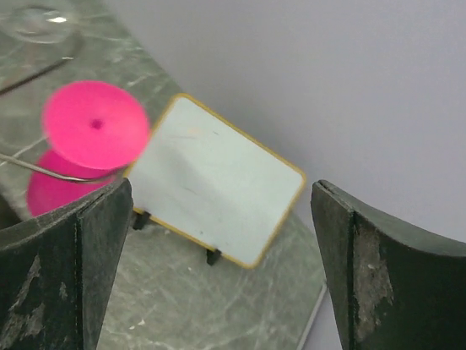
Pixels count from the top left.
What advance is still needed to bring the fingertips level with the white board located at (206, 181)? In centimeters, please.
24.1 centimeters
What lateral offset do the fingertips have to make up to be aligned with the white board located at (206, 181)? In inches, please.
left 1.8 inches
